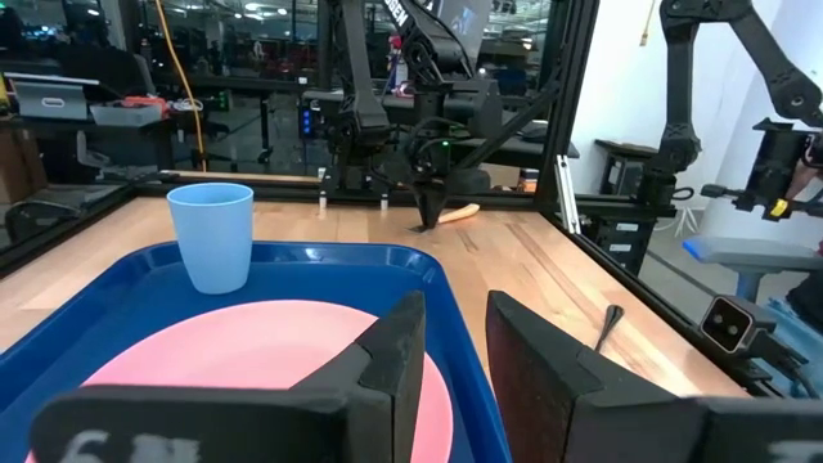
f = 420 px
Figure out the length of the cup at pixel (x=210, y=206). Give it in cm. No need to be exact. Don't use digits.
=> twelve centimetres
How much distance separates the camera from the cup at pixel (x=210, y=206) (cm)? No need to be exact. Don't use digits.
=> forty centimetres
